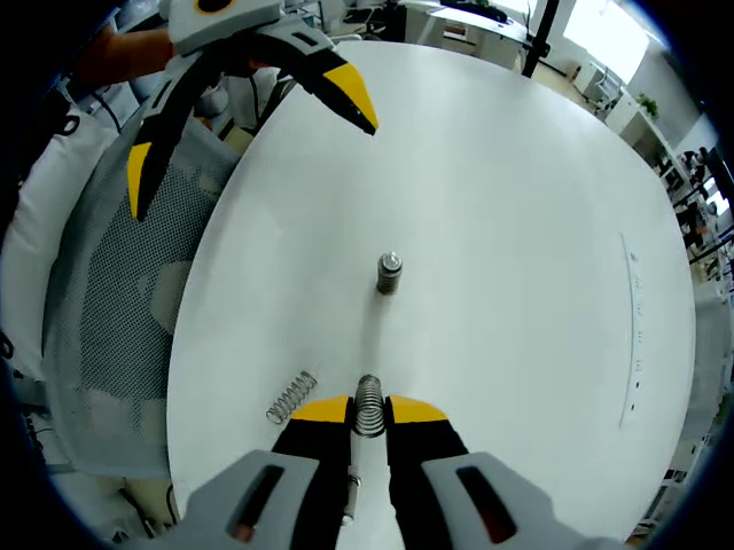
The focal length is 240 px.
* **depth diff the surface at (225, 136) - the surface at (184, 159) (centimeters):** 108
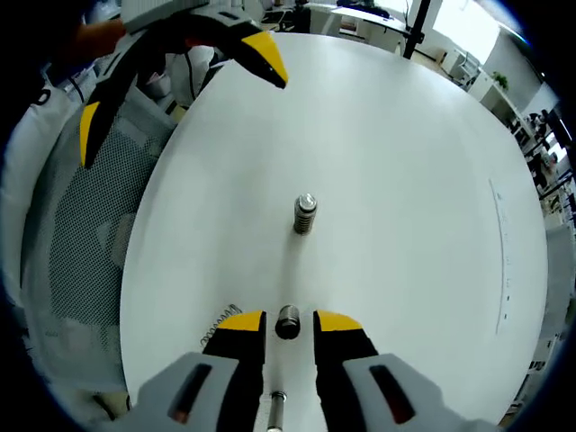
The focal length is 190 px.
* **depth diff the surface at (429, 149) - the surface at (376, 312) (centimeters):** 6
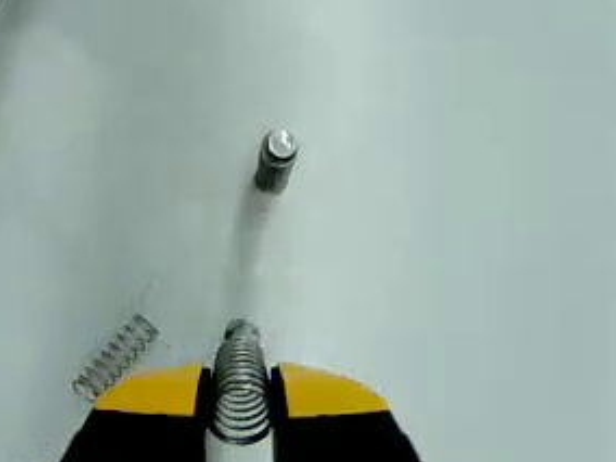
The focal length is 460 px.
* **depth diff the surface at (248, 246) - the surface at (257, 387) (centimeters):** 12
